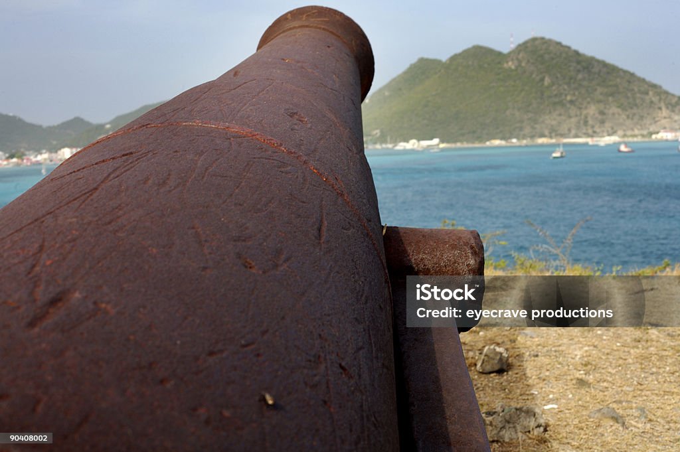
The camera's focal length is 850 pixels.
What distance separates the cannon mouth from the camera?
1: 0.71 metres
2: 2.89 metres
3: 1.43 metres
4: 5.83 metres
Answer: 2
Which is nearest the camera out of the rock at [513, 423] and point [12, 329]?
1: point [12, 329]
2: the rock at [513, 423]
Answer: 1
I'd like the distance from the camera to point [82, 319].
1: 1.44 metres
2: 0.73 metres
3: 0.19 metres
4: 0.37 metres
Answer: 1
How far is point [104, 272] from where the picture was taken?
1: 1.49 metres
2: 2.17 metres
Answer: 1
Need depth of point [206, 310] from the camera.
1: 4.64 metres
2: 0.84 metres
3: 2.63 metres
4: 1.49 metres
Answer: 4
What's the spatial distance between the rock at [513, 423] and the cannon mouth at [335, 29]?
1: 1.45 metres
2: 2.10 metres
Answer: 1
